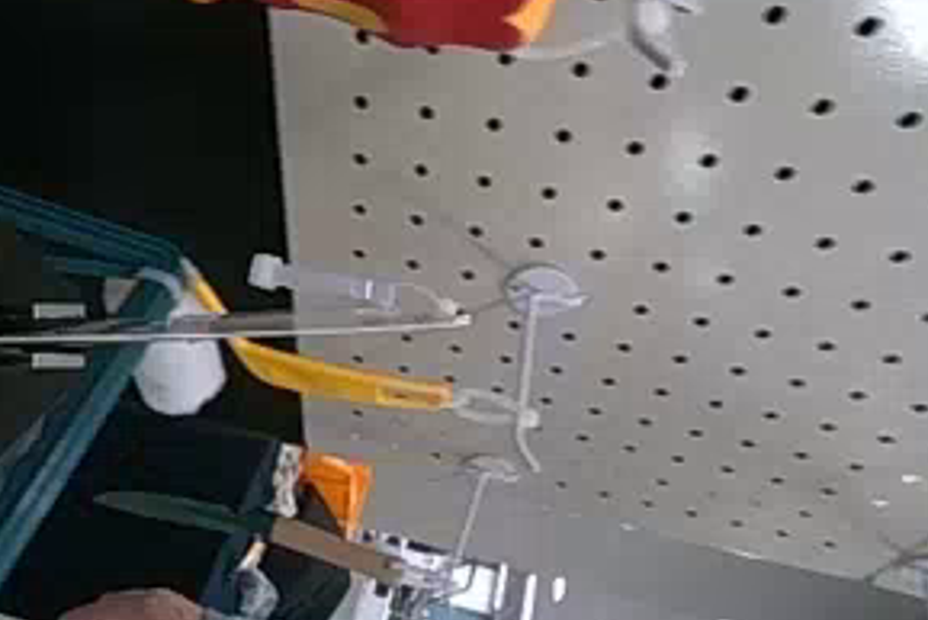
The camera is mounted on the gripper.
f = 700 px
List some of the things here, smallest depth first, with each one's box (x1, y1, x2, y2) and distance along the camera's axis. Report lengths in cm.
- orange plastic object: [193, 276, 453, 411]; 31.3 cm
- white pegboard hook: [504, 263, 588, 472]; 34.8 cm
- knife with wooden handle: [93, 492, 405, 585]; 45.1 cm
- orange plastic object: [302, 453, 372, 536]; 170.2 cm

